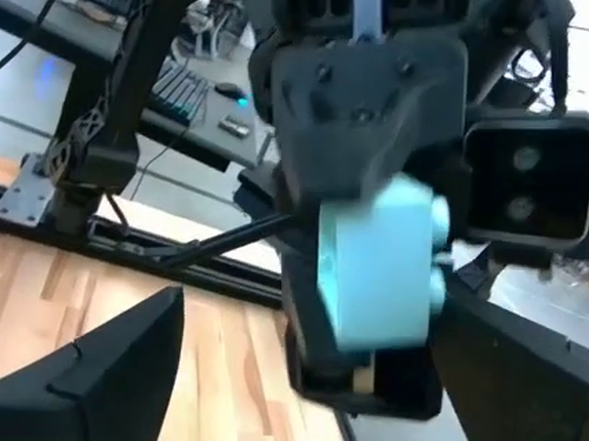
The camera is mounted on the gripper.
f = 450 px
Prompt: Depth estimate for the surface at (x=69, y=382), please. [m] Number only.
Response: 0.059

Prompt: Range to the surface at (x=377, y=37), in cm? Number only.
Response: 14.3

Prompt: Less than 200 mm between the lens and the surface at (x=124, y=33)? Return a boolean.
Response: False

